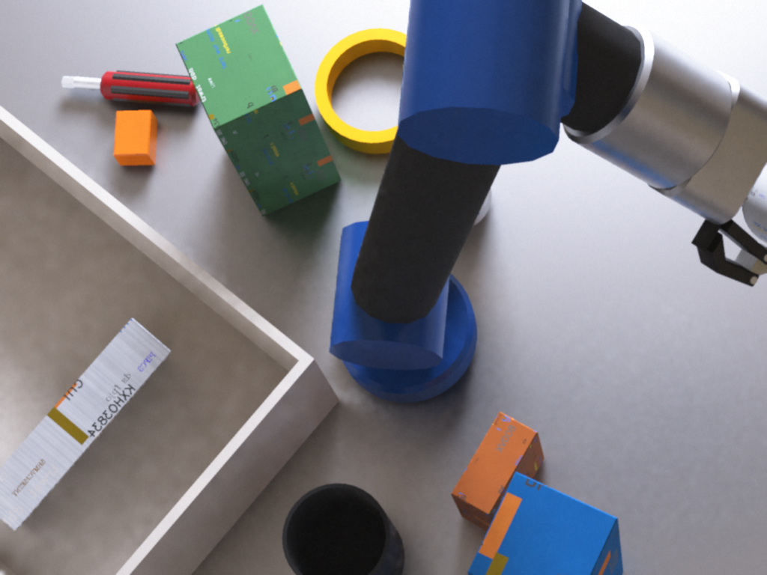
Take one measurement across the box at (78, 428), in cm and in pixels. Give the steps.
True span ≈ 3.7 cm
Endpoints: (54, 407), (93, 441)
Span in pixels = √((93 − 54)² + (441 − 407)²) = 52 px
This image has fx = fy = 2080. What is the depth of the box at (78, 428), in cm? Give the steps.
Distance = focal length × true span ÷ span in pixels = 2080 × 3.7 ÷ 52 = 148.0 cm
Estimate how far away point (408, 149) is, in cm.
111.7
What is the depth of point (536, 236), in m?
1.569
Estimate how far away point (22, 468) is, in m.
1.466
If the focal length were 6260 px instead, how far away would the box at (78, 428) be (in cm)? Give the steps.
Distance = focal length × true span ÷ span in pixels = 6260 × 3.7 ÷ 52 = 445.4 cm
